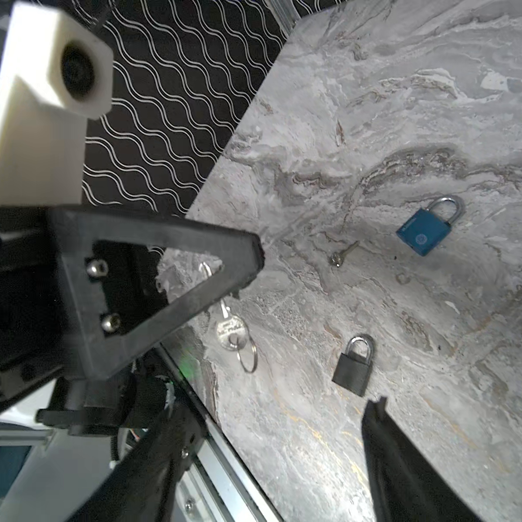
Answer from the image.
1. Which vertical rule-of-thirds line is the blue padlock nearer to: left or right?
right
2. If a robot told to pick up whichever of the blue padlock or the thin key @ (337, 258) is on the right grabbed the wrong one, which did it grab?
the thin key
